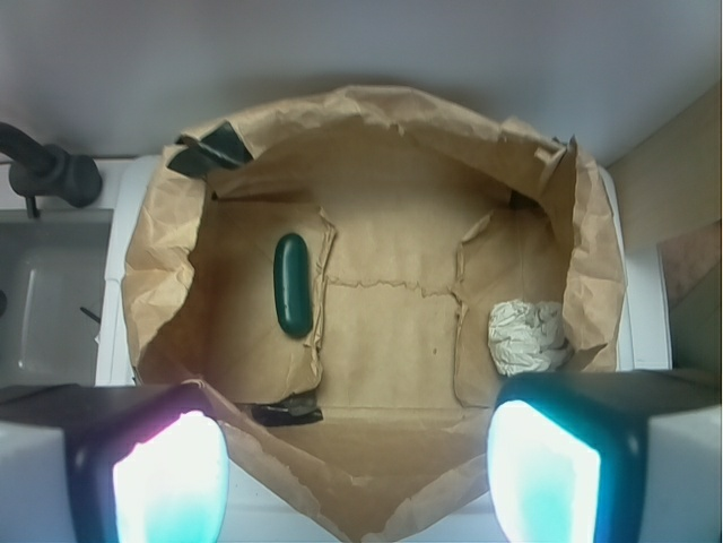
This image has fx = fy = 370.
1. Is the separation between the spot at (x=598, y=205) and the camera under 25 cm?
Yep.
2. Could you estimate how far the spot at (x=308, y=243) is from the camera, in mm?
That's 299 mm.
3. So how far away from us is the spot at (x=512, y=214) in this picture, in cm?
It's roughly 29.7 cm from the lens.
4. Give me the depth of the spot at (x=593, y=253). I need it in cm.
The camera is 18.6 cm from the spot at (x=593, y=253).
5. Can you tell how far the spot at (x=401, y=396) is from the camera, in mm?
Its depth is about 278 mm.
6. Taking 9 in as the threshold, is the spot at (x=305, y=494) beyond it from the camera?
Nope.
